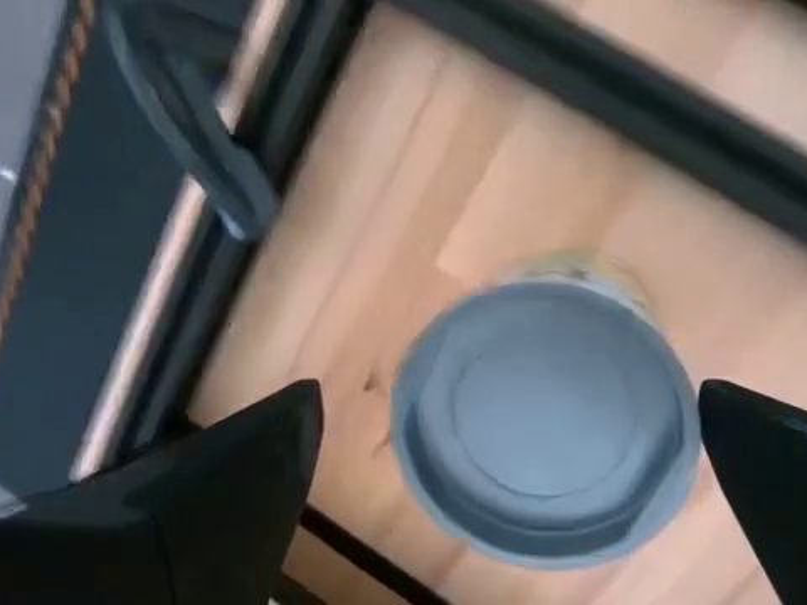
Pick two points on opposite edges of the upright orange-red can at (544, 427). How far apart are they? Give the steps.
Real span ≈ 6.5 cm
Opposite edges: (423, 506), (669, 347)
Span in the image = sqrt((669 - 423)^2 + (506 - 347)^2) = 293 px
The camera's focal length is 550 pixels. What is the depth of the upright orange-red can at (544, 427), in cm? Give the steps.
Depth = focal length * real span / span in the image = 550 * 6.5 / 293 = 12.2 cm
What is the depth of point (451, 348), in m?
0.125
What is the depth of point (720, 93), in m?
0.171
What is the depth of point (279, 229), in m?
0.223
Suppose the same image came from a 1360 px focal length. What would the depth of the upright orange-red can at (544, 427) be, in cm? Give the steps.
Depth = focal length * real span / span in the image = 1360 * 6.5 / 293 = 30.2 cm
